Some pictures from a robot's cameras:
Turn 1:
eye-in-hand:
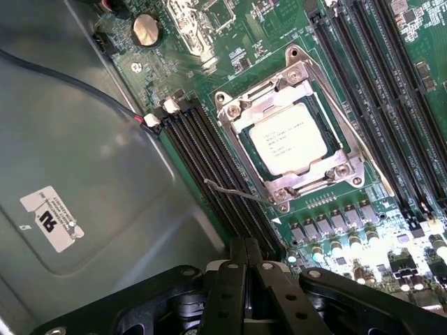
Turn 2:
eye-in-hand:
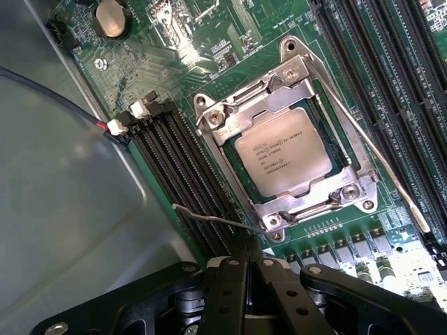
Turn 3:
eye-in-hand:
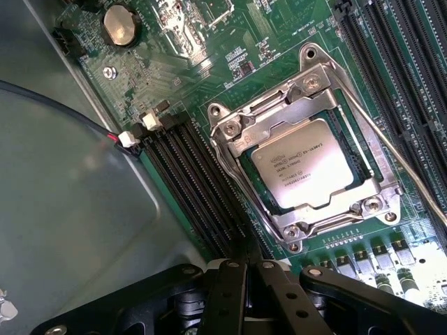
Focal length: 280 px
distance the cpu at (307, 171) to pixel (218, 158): 50 mm
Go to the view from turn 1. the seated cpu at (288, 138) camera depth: 186 mm
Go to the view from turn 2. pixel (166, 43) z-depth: 157 mm
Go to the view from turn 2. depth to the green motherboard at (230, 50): 149 mm
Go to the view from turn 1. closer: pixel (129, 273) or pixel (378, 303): Pixel (378, 303)
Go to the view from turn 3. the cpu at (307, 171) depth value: 144 mm
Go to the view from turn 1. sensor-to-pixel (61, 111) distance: 161 mm
